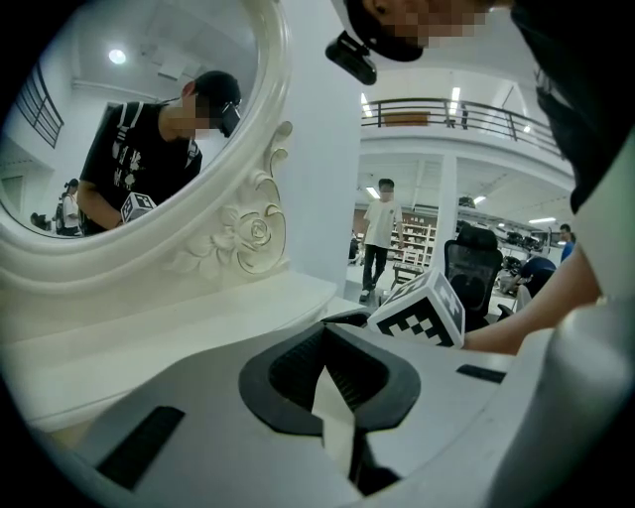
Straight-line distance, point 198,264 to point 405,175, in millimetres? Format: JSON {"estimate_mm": 4196}
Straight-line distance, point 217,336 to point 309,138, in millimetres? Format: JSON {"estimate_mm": 442}
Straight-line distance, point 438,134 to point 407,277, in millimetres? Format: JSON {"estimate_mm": 2854}
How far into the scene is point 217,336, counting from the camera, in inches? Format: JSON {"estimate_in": 5.2}
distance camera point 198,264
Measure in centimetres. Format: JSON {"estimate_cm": 18.0}
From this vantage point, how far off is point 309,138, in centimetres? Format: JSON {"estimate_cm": 33.0}
